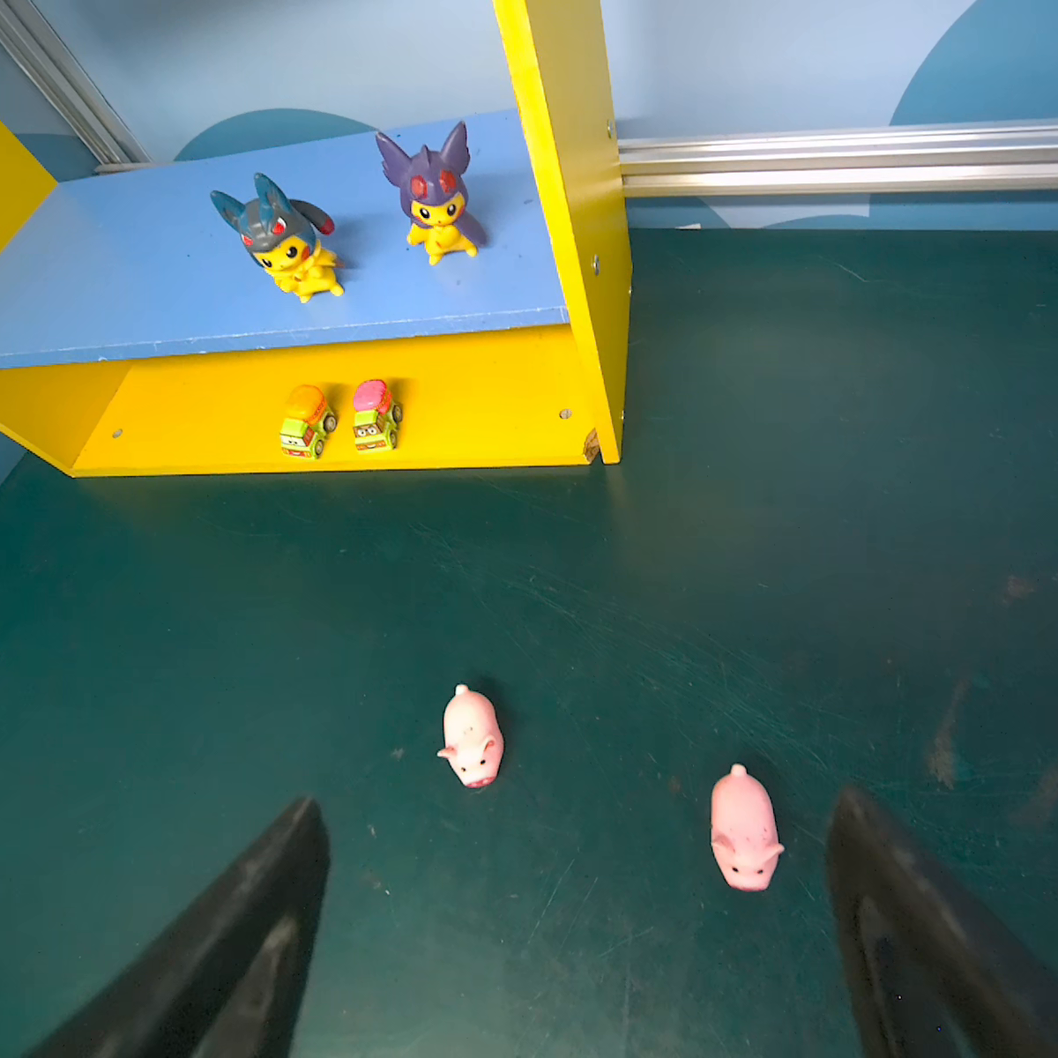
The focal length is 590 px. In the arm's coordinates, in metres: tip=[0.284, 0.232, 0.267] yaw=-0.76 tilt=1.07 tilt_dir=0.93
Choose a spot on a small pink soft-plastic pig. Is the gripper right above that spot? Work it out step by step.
Small pink soft-plastic pig: pixel (747, 846)
Spot straight below the gripper: (664, 902)
Offset right in the picture ~ 0.043 m
Offset up in the picture ~ 0.020 m
Picture right, in the arm's axes = (cos(yaw), sin(yaw)) = (cos(-0.76), sin(-0.76)) = (0.725, -0.689)
Picture up, in the arm's axes = (-sin(yaw), cos(yaw)) = (0.689, 0.725)
Move = offset right * picture right + offset up * picture up = 0.043 * (0.725, -0.689) + 0.020 * (0.689, 0.725) = (0.045, -0.015) m
Goal = tip + move = (0.284, 0.232) + (0.045, -0.015) = (0.329, 0.217) m
Distance to move = sqrt(0.045**2 + (-0.015)**2) = 0.047 m
Lined up (within 0.02 m)? 0.047 >= 0.02, so no
